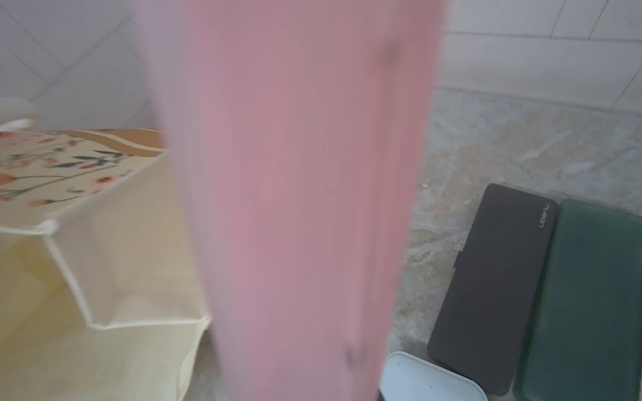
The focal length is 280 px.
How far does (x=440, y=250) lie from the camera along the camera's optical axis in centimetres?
33.8

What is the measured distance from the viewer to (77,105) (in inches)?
21.04

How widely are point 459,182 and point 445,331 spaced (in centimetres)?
18.3

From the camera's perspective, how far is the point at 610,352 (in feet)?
0.78

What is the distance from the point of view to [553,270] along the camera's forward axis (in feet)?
0.91

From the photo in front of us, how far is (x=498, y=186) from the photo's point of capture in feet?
1.11

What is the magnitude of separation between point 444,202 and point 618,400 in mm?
213

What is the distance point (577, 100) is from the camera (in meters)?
0.38

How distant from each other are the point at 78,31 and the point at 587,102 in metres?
0.83

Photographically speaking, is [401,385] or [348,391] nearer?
[348,391]

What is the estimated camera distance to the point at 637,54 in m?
0.32

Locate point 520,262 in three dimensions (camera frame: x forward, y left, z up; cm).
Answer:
(28.8, -19.9, -5.8)

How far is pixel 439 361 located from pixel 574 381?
0.10 meters

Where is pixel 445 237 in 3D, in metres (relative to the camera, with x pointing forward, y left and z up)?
(0.345, -0.150, -0.042)

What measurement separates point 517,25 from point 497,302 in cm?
31.1

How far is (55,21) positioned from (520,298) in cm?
78.7

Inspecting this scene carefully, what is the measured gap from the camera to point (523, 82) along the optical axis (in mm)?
395

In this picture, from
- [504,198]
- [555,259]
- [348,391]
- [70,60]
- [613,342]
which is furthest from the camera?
[70,60]

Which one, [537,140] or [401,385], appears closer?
[401,385]

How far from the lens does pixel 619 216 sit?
0.935 ft

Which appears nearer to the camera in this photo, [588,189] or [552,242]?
[552,242]

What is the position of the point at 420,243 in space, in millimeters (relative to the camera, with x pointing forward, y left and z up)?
(349, -121, -50)

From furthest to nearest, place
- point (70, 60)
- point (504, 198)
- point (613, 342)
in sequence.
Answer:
1. point (70, 60)
2. point (504, 198)
3. point (613, 342)
